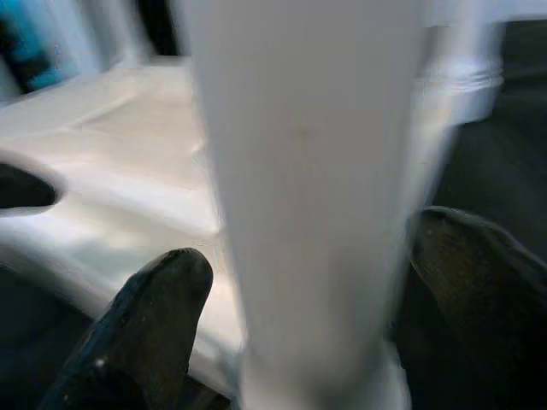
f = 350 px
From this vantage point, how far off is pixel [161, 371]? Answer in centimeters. 6.8 cm
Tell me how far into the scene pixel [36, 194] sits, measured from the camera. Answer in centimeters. 14.0 cm
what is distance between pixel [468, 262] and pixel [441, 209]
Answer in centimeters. 1.4 cm
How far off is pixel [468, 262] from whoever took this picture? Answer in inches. 2.9 in
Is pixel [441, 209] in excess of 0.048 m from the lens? yes
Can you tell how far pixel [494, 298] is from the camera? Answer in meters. 0.067 m
